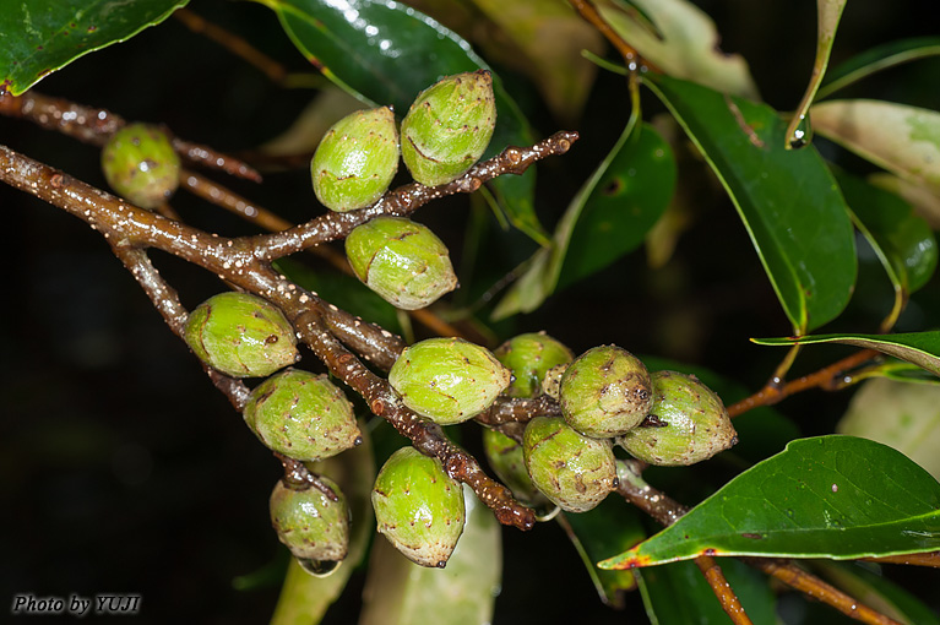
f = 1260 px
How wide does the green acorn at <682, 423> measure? approximately 1.5 cm
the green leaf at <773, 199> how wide approximately 2.5 cm
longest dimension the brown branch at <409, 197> approximately 5.3 cm
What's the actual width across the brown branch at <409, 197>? approximately 0.4 cm
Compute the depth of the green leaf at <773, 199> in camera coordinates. approximately 23.4 cm
